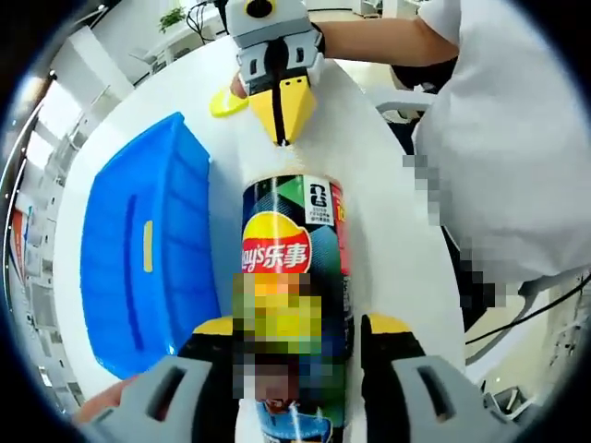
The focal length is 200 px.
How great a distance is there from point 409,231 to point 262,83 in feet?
0.571

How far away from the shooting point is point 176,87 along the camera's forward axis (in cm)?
27.8

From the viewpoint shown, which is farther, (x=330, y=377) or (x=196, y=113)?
(x=196, y=113)

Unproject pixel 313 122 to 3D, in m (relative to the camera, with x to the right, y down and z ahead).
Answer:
(0.012, -0.111, 0.190)

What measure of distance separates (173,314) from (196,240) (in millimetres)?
68

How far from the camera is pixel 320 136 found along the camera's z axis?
184 mm

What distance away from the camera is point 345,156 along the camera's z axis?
174 millimetres

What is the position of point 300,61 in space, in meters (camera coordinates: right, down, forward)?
(-0.001, -0.140, 0.123)

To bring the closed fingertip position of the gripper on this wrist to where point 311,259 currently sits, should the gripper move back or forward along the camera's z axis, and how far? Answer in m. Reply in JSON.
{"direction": "back", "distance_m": 0.036}

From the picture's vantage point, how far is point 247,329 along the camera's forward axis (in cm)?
7.5

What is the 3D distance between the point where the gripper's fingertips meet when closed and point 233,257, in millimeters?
72

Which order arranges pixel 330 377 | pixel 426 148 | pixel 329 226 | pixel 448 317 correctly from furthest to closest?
pixel 426 148 → pixel 448 317 → pixel 329 226 → pixel 330 377

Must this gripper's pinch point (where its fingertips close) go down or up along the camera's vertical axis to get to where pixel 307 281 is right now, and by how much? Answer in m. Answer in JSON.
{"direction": "up", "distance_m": 0.025}

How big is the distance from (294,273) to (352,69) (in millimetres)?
1531

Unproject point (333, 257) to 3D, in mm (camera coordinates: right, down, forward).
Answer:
(15, 15, 93)

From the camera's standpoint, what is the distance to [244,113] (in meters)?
0.209

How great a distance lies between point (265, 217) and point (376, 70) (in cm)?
155.2

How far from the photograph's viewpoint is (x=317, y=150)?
0.179 m

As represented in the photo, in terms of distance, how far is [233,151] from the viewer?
0.632ft

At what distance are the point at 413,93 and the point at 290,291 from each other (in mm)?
456

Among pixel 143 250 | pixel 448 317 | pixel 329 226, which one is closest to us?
pixel 329 226

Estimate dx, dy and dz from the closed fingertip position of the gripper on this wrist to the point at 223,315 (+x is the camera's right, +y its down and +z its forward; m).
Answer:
(-0.066, 0.028, 0.023)

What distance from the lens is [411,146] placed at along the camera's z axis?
0.906ft

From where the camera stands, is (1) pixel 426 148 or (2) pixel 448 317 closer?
(2) pixel 448 317

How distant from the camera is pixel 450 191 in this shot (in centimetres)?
17.7

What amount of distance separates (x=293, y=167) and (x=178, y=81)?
407 millimetres
